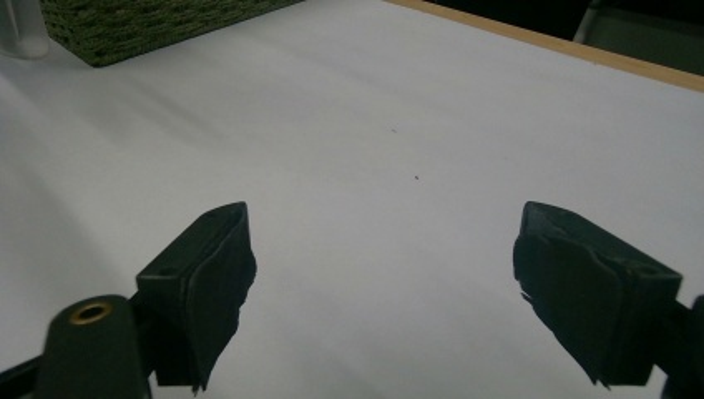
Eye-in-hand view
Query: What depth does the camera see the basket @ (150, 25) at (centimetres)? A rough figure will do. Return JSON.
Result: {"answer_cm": 33}
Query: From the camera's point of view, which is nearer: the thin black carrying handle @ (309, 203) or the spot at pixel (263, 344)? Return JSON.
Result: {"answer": null}
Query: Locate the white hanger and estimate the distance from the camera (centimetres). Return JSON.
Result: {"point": null, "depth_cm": null}
